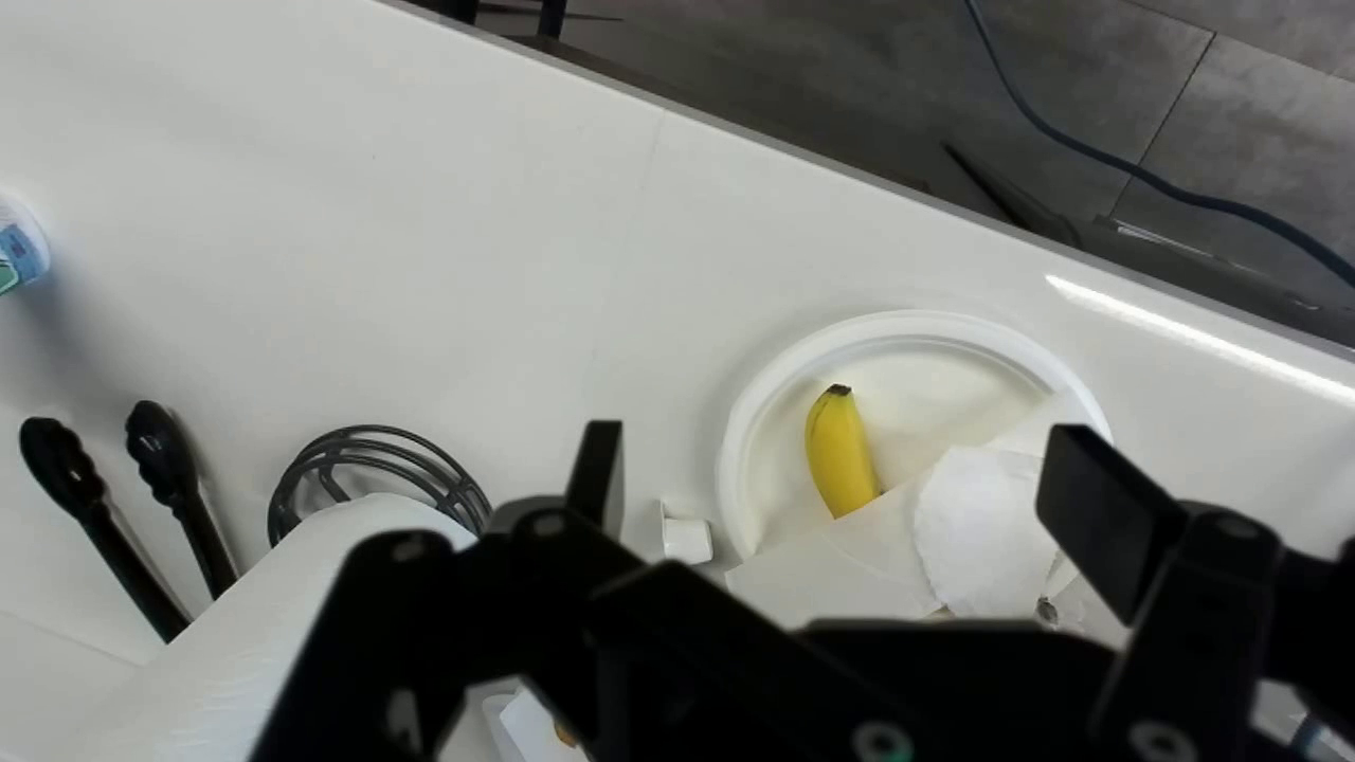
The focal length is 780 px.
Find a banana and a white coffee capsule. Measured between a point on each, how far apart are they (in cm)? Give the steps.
Banana: at (839, 453), depth ≈ 44.5 cm
White coffee capsule: at (688, 540), depth ≈ 49.5 cm
Difference across the image ≈ 10.5 cm
Depth difference = 49.5 − 44.5 = 5.0 cm
Total distance = √(difference across the image² + depth difference²) = √(10.5² + 5.0²) = 11.6 cm
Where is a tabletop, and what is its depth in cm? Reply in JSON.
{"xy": [423, 212], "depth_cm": 46.6}
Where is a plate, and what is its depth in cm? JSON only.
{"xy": [900, 326], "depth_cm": 42.3}
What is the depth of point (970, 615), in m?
0.456
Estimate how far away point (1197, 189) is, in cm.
115.2
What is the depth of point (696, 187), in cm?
43.0
